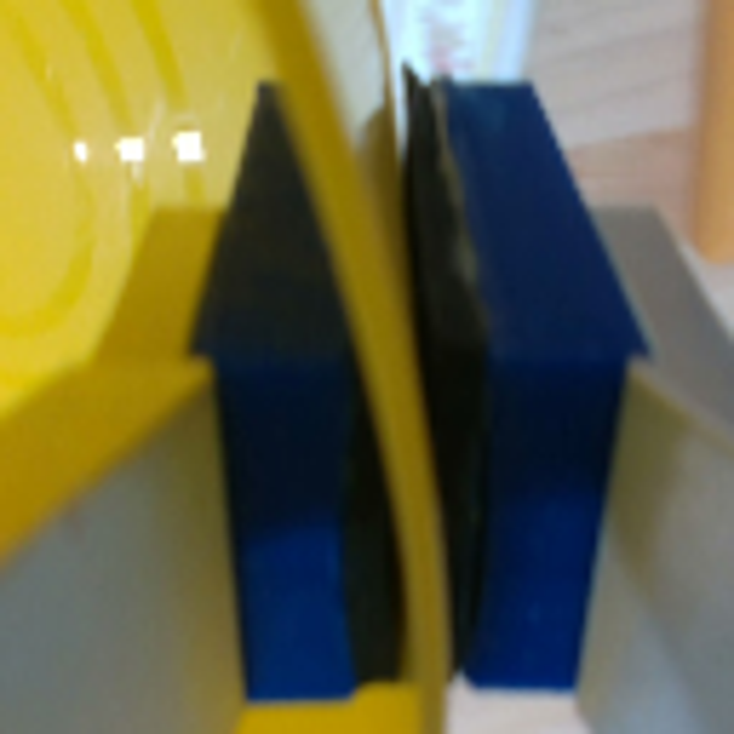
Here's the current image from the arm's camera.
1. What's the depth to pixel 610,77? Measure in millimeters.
248 mm
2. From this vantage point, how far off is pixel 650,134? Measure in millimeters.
257 mm
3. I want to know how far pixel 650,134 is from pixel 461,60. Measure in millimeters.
78 mm
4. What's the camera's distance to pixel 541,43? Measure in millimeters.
244 mm
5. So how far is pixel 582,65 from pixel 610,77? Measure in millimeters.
11 mm
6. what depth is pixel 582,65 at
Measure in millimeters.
245 mm
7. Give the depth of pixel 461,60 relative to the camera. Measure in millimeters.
228 mm
